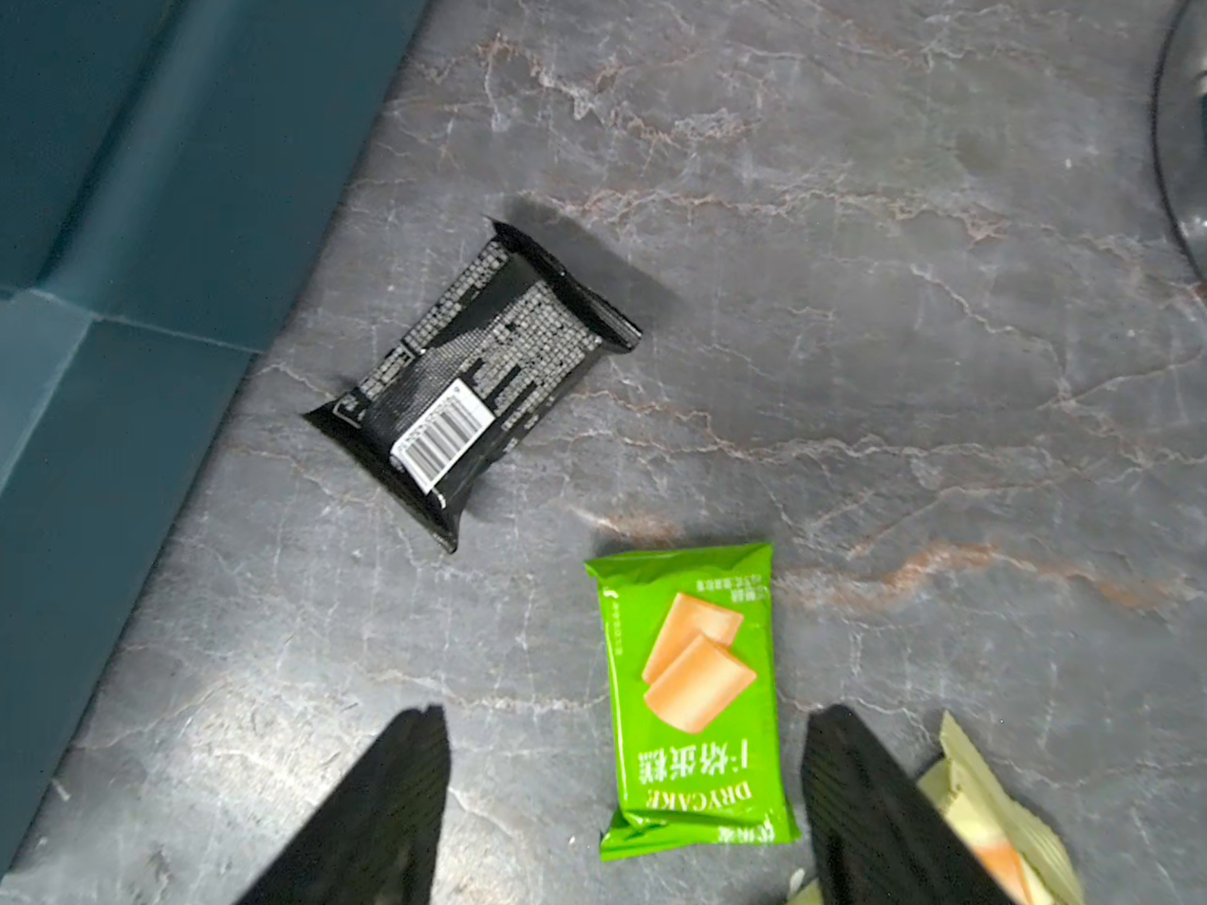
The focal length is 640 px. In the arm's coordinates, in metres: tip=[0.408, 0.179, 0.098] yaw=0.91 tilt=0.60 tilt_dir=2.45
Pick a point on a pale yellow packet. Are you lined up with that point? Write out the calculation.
Pale yellow packet: at (1000, 831)
Going straight down, the gripper lands at: (624, 621)
Error right in the picture ≈ 0.098 m
Error up in the picture ≈ -0.049 m
Picture right, in the arm's axes = (cos(yaw), sin(yaw)) = (cos(0.91), sin(0.91)) = (0.614, 0.790)
Picture up, in the arm's axes = (-sin(yaw), cos(yaw)) = (-0.790, 0.614)
Move = error right · picture right + error up · picture up = 0.098 · (0.614, 0.790) + (-0.049) · (-0.790, 0.614) = (0.099, 0.047) m
New position = tip + move = (0.408, 0.179) + (0.099, 0.047) = (0.507, 0.226) m
Distance to move = √(0.099² + 0.047²) = 0.110 m
Lined up (within 0.02 m)? 0.110 ≥ 0.02, so no
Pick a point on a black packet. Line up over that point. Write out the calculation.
Black packet: at (520, 328)
Going straight down, the gripper lands at: (624, 621)
Error right in the picture ≈ -0.028 m
Error up in the picture ≈ 0.072 m
Picture right, in the arm's axes = (cos(yaw), sin(yaw)) = (cos(0.91), sin(0.91)) = (0.614, 0.790)
Picture up, in the arm's axes = (-sin(yaw), cos(yaw)) = (-0.790, 0.614)
Move = error right · picture right + error up · picture up = -0.028 · (0.614, 0.790) + 0.072 · (-0.790, 0.614) = (-0.074, 0.022) m
New position = tip + move = (0.408, 0.179) + (-0.074, 0.022) = (0.334, 0.201) m
Distance to move = √((-0.074)² + 0.022²) = 0.077 m
Already lined up (within 0.02 m)? 0.077 ≥ 0.02, so no
